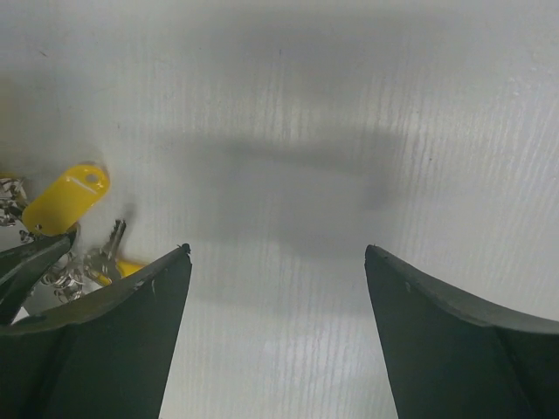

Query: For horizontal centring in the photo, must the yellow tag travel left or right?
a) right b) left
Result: a)
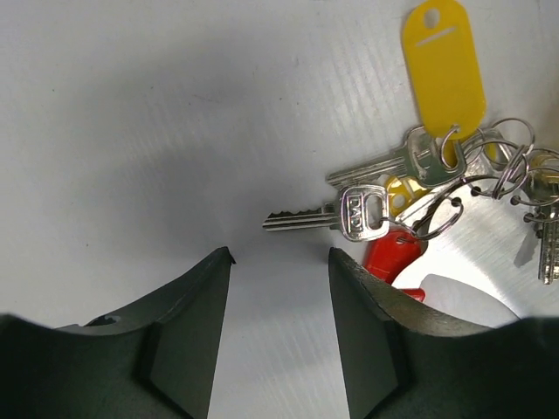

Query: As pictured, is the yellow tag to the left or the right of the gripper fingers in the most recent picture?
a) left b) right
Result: b)
